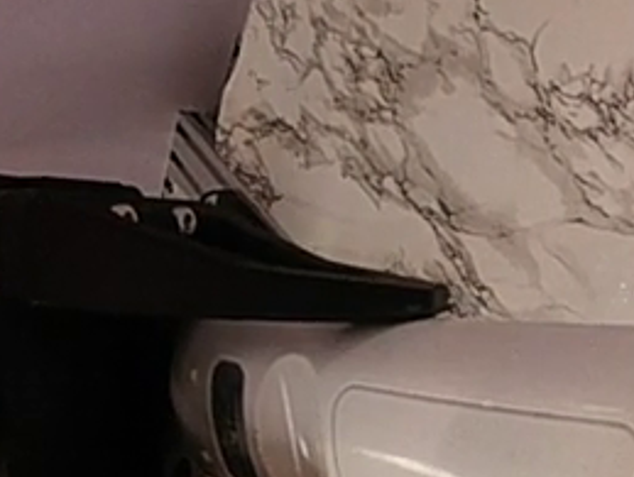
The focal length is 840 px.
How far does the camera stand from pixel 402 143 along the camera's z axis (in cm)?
51.9

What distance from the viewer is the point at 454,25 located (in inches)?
18.59

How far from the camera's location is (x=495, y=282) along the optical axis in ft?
1.499

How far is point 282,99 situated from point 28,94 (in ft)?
0.792

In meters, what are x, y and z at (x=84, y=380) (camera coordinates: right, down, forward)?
(-0.049, 0.030, 0.172)

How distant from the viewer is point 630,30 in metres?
0.371

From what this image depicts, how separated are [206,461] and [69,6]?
0.574 meters

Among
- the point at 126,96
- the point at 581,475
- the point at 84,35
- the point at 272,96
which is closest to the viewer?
the point at 581,475

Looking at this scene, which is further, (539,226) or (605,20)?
(539,226)

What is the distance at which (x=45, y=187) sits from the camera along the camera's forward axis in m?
0.161

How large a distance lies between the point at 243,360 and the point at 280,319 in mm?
20

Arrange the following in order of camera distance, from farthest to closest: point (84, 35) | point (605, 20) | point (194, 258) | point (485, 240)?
point (84, 35) > point (485, 240) > point (605, 20) > point (194, 258)

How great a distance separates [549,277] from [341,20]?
0.244 meters

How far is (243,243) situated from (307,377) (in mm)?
41

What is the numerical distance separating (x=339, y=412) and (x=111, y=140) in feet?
2.238

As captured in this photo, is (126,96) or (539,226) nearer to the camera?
(539,226)

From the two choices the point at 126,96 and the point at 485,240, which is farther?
the point at 126,96

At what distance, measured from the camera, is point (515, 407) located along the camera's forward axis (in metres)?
0.115

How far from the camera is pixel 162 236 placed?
152 millimetres

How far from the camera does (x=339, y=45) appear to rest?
56.8 cm

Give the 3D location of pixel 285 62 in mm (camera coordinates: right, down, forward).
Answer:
(-25, -133, 630)

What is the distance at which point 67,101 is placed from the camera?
2.398 feet

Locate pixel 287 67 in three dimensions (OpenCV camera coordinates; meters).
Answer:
(-0.023, -0.128, 0.626)
